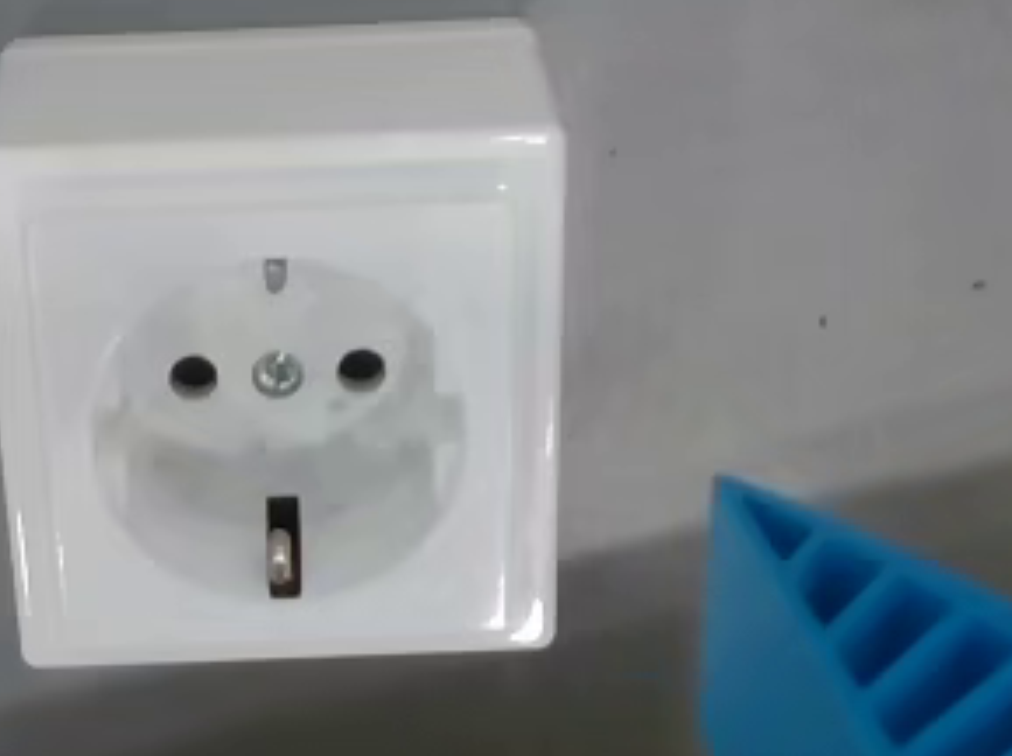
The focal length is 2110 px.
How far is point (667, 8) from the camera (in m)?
0.26
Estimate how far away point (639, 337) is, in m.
0.27
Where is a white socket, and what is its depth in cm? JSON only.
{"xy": [271, 250], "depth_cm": 21.7}
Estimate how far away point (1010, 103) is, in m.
0.26
